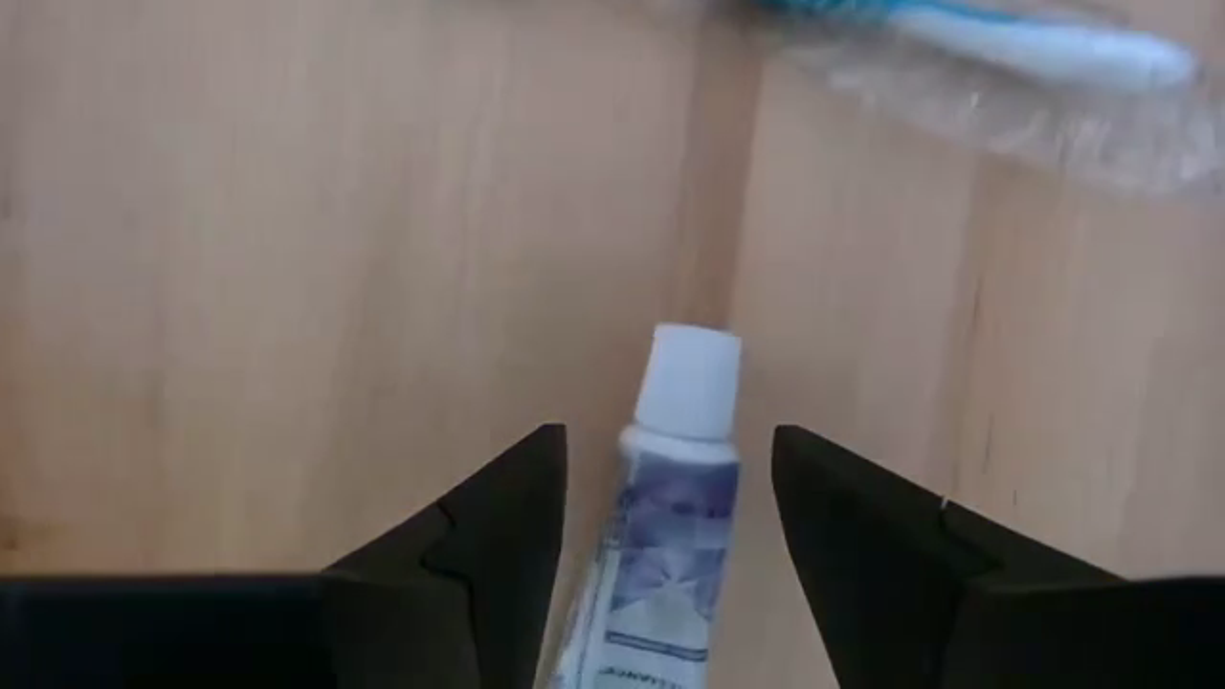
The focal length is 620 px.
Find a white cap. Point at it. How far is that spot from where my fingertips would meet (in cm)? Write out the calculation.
Where the fingertips would meet: pixel (675, 458), depth ≈ 11.0 cm
White cap: pixel (686, 399), depth ≈ 10.8 cm
Ahead = object depth - fingertip depth = 10.8 - 11.0 = -0.2 cm
Right of the fingertips ≈ 0.2 cm
Down from the fingertips ≈ -1.1 cm
Straight-line distance = √(ahead² + right² + down²) = √((-0.2)² + 0.2² + (-1.1)²) = 1.1 cm
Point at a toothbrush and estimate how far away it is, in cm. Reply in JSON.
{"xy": [1057, 50], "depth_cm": 11.5}
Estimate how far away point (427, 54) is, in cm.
11.5
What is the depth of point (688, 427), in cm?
10.7
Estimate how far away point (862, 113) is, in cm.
12.2
